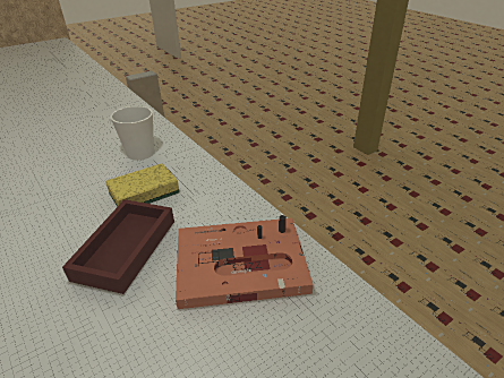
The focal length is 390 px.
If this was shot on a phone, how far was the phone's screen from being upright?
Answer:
about 35°
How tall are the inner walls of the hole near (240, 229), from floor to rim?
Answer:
about 4 mm
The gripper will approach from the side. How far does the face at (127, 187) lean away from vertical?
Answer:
about 90°
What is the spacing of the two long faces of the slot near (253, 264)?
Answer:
about 30 mm
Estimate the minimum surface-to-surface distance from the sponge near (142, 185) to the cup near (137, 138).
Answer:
about 67 mm
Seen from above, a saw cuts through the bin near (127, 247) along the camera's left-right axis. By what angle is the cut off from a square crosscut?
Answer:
about 17°
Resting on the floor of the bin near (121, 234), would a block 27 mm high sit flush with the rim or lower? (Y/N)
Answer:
N
